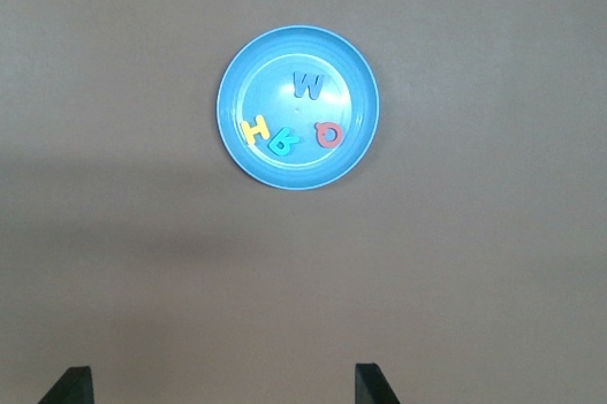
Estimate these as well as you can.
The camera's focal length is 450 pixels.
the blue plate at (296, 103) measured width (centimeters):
20
